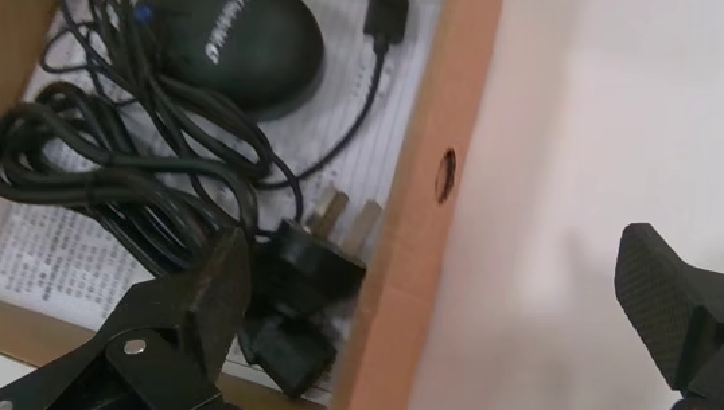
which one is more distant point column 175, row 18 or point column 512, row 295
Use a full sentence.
Checking point column 175, row 18 against point column 512, row 295, the farther from the camera turns out to be point column 175, row 18.
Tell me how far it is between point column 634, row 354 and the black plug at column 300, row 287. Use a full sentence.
The real-world distance between point column 634, row 354 and the black plug at column 300, row 287 is approximately 11.4 centimeters.
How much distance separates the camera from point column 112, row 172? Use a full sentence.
The distance from the camera to point column 112, row 172 is 23.7 centimeters.
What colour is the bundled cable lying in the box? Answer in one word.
Black
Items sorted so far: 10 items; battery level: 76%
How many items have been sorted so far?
10 items have been sorted so far.
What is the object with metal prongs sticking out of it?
A power plug
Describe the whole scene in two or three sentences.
An open cardboard box holds coiled black cables, a plug with metal prongs and a rounded black device with pale lettering, all resting on printed paper. The box sits on a plain white surface. Two dark gripper fingers reach in from the lower left and the right edge of the view.
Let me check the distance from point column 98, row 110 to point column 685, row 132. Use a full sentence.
As the crow flies, point column 98, row 110 to point column 685, row 132 is 24.3 centimeters.
